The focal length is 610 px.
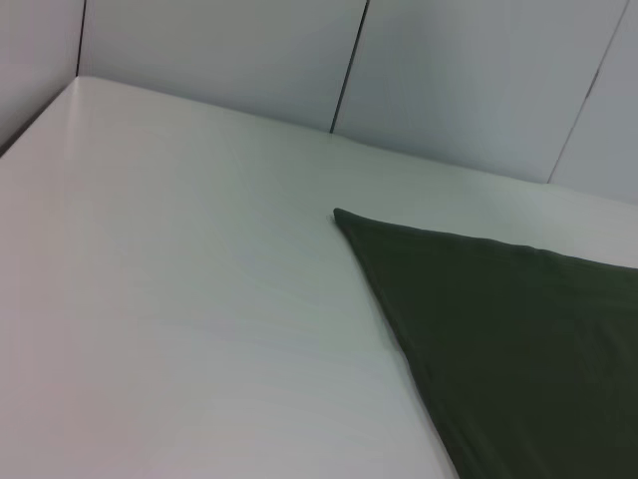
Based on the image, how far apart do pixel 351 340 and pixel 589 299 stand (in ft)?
1.028

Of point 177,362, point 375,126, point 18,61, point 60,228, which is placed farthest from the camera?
point 375,126

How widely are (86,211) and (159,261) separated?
0.093 metres

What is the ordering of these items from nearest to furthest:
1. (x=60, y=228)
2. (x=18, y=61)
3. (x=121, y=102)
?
(x=60, y=228) < (x=18, y=61) < (x=121, y=102)

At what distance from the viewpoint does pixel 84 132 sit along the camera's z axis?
67.8cm

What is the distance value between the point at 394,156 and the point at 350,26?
20.4 cm

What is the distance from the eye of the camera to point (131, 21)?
85.8 cm

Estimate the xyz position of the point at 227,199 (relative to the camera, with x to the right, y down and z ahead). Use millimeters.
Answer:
(-85, -45, 609)

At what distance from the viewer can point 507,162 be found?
1.032m

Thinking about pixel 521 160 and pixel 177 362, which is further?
pixel 521 160

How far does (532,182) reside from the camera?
3.439 ft

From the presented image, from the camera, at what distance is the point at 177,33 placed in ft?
2.869

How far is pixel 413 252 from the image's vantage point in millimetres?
600

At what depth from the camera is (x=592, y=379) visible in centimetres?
46.9

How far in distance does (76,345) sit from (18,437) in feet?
0.245

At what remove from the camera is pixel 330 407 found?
14.03 inches

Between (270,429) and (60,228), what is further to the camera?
(60,228)

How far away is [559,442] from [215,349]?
0.223 meters

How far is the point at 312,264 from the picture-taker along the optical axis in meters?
0.524

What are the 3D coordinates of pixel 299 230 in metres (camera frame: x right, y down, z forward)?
(-0.012, -0.013, 0.586)

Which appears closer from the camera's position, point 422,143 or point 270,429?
point 270,429

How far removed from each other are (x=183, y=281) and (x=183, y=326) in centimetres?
5.8

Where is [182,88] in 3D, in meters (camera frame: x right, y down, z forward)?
(-0.192, -0.231, 0.905)
